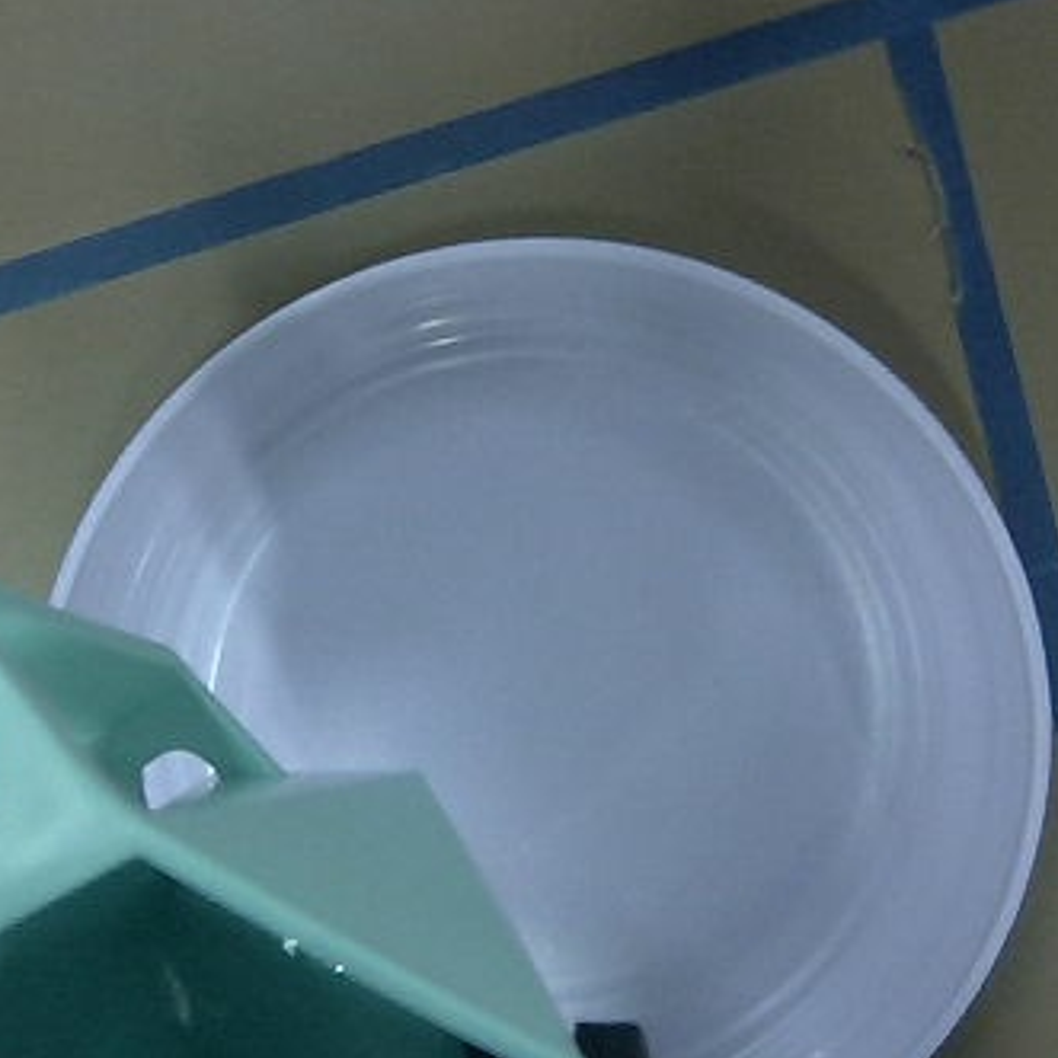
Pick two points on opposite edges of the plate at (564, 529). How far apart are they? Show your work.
True size ≈ 19.1 cm
Edge pixels: (277, 314), (996, 954)
Size in the image = √((996 − 277)² + (954 − 314)²) = 963 px
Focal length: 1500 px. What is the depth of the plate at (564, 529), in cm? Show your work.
Distance from the camera = focal length × true size ÷ size in the image = 1500 × 19.1 ÷ 963 = 29.8 cm
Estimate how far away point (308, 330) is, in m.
0.295
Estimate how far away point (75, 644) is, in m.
0.210
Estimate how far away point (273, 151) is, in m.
0.303
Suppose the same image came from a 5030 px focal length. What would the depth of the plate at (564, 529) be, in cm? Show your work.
Distance from the camera = focal length × true size ÷ size in the image = 5030 × 19.1 ÷ 963 = 99.8 cm
